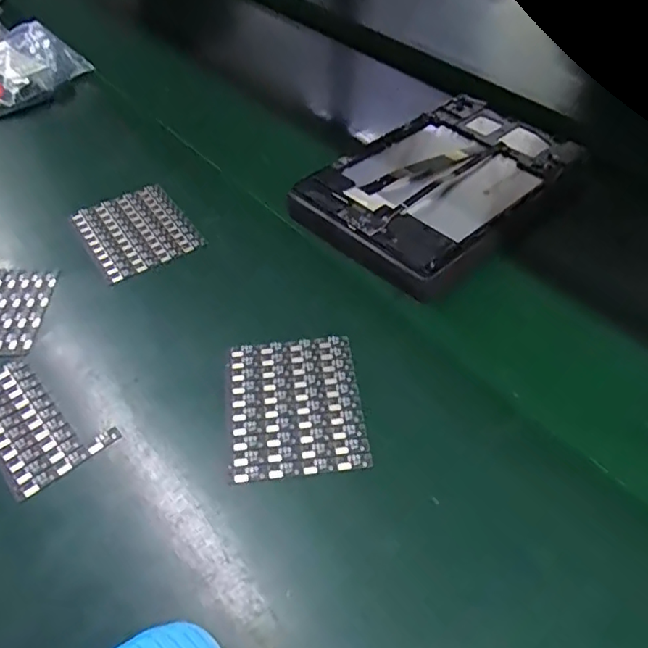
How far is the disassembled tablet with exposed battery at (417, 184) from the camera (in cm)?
50.7
